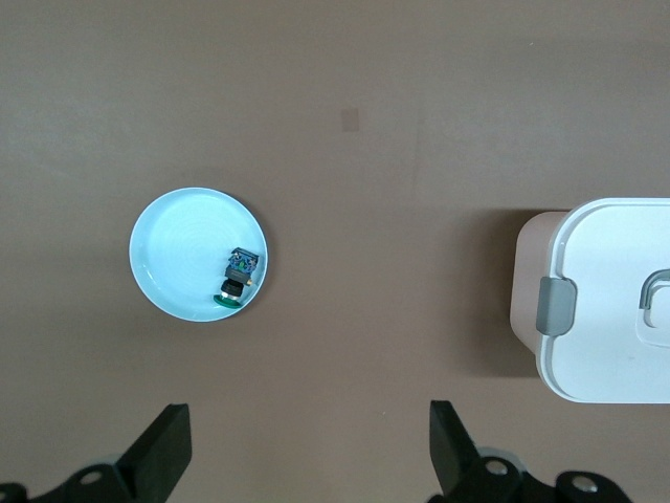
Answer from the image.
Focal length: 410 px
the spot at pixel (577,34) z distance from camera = 53.5 centimetres
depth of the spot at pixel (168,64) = 52.2 centimetres
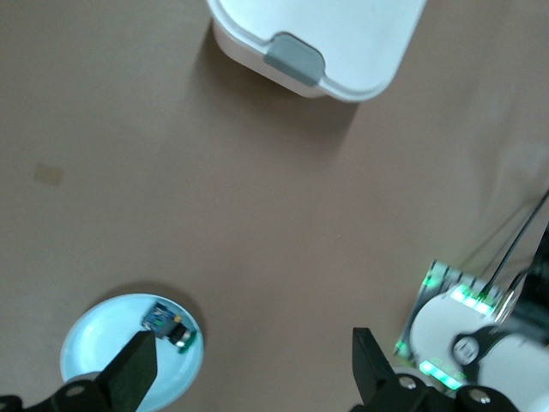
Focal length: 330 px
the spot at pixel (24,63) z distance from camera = 40.0 centimetres
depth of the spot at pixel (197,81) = 46.3 centimetres
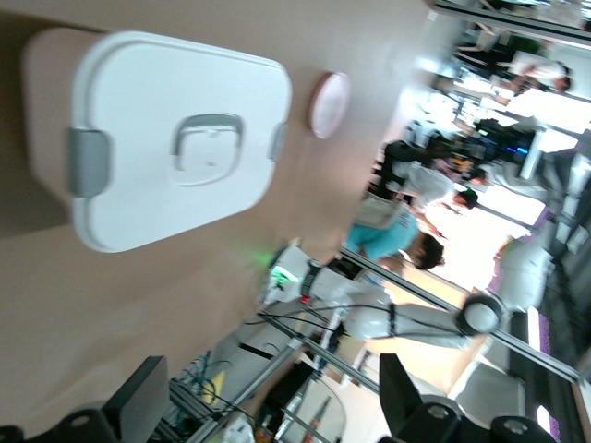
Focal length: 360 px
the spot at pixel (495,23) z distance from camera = 122.2 centimetres
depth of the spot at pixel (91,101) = 30.5 centimetres
